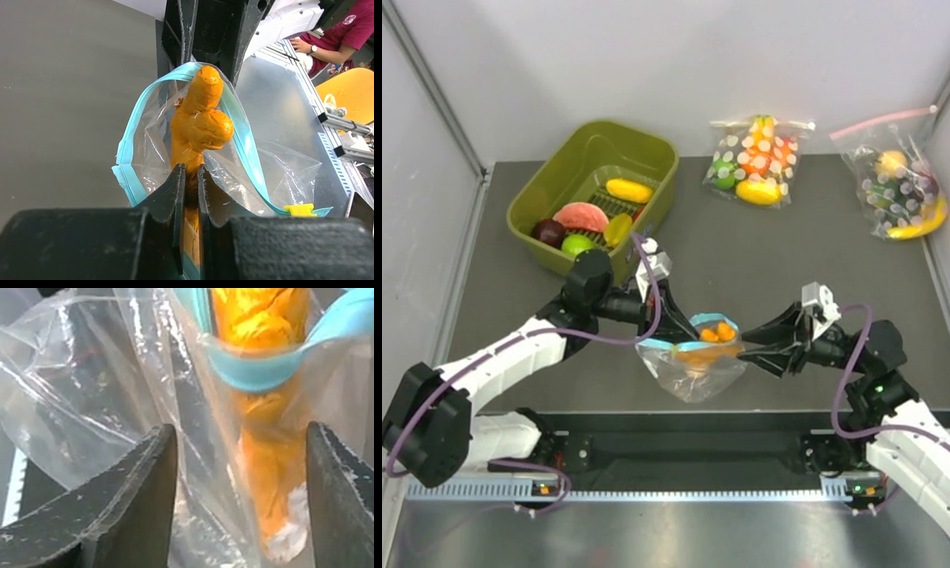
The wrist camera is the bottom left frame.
Prompt: Any idea how far the point at column 123, row 498 is from the zip-top bag at column 195, row 492, in mm? No need to be exact.
Response: 83

Prompt: Depth reading at the zip-top bag at column 195, row 492, in mm? No need to be exact.
Response: 180

Prompt: Depth reading at the point at column 283, row 484, in mm? No need to be exact.
Response: 154

Prompt: Need depth of the point at column 187, row 434 from the camera. Report lengths in mm. No need to be exact.
Response: 176

Prompt: Depth check: is the point at column 263, row 401 in front of the point at column 117, row 486 from the camera's point of view? Reply YES or NO.
Response: NO

